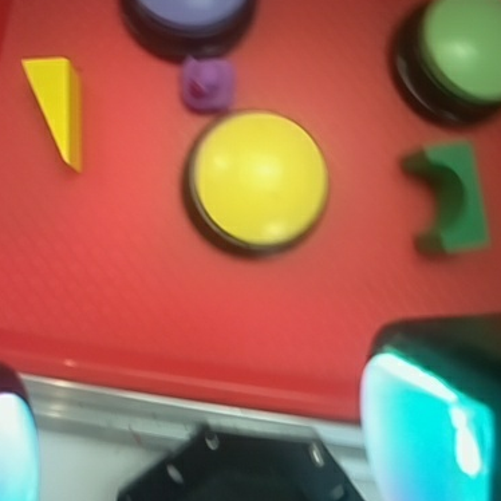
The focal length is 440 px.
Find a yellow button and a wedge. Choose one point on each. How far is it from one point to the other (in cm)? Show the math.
Yellow button: pixel (257, 177), depth ≈ 24.2 cm
Wedge: pixel (59, 106), depth ≈ 24.1 cm
Offset across the image ≈ 11.6 cm
Depth offset = 24.2 − 24.1 = 0.1 cm
Total distance = √(offset across the image² + depth offset²) = √(11.6² + 0.1²) = 11.6 cm
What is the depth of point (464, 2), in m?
0.25
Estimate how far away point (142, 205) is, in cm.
26.8
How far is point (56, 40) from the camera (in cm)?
27.3
